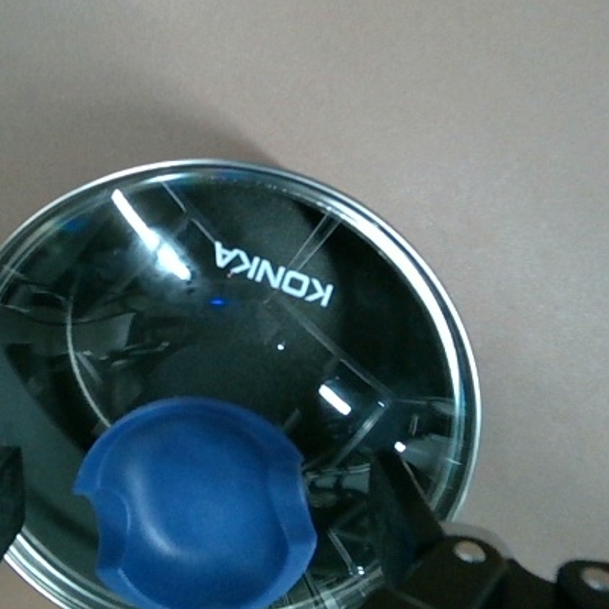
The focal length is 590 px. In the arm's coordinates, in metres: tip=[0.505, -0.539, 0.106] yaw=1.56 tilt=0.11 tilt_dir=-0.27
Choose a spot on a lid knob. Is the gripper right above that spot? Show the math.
Lid knob: at (195, 524)
Spot straight below the gripper: (197, 485)
Gap right in the image: about 0.002 m
Gap up in the image: about 0.004 m
Image right, in the arm's axes = (cos(yaw), sin(yaw)) = (cos(1.56), sin(1.56)) = (0.011, 1.000)
Image up, in the arm's axes = (-sin(yaw), cos(yaw)) = (-1.000, 0.011)
Move = gap right * image right + gap up * image up = 0.002 * (0.011, 1.000) + 0.004 * (-1.000, 0.011) = (-0.004, 0.002) m
Target = tip + move = (0.505, -0.539) + (-0.004, 0.002) = (0.501, -0.537) m
Distance to move = sqrt((-0.004)^2 + 0.002^2) = 0.004 m
Lined up (within 0.02 m)? 0.004 < 0.02, so yes
